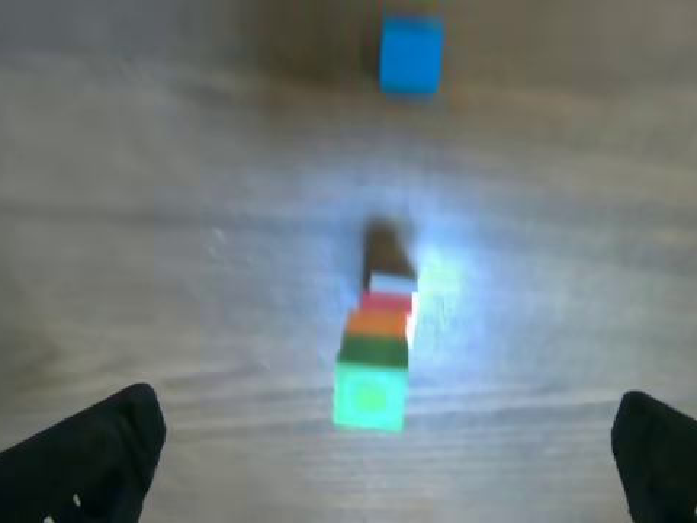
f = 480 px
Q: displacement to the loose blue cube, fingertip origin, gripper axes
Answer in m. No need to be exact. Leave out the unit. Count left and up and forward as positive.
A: -0.01, 0.06, 0.16
